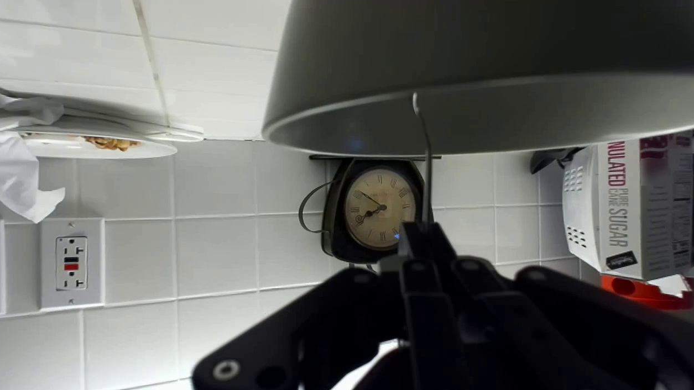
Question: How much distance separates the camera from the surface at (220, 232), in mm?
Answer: 580 millimetres

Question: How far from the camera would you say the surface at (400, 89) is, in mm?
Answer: 78 millimetres

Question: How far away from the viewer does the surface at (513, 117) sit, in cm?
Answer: 19.1 centimetres

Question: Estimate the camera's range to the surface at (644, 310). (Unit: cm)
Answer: 10.4 centimetres

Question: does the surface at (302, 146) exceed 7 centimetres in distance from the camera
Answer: yes

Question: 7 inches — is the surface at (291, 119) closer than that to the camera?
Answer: yes

